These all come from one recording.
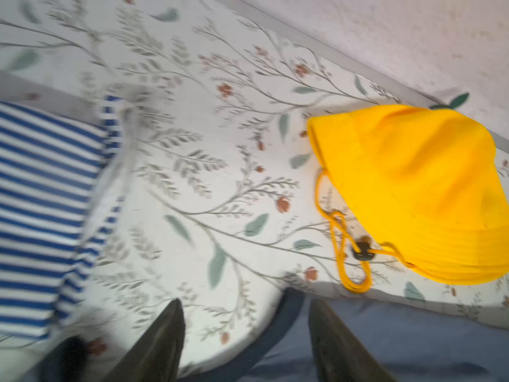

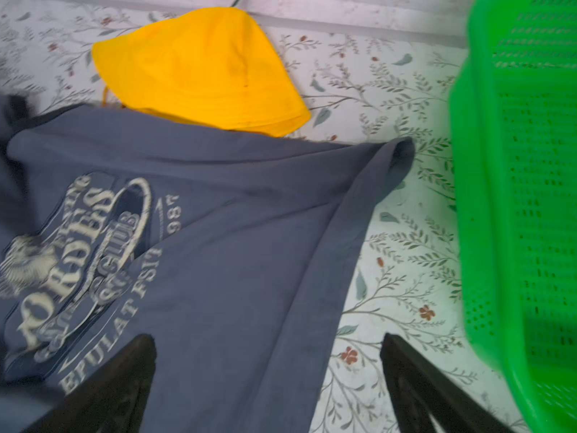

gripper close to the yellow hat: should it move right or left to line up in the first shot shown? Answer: right
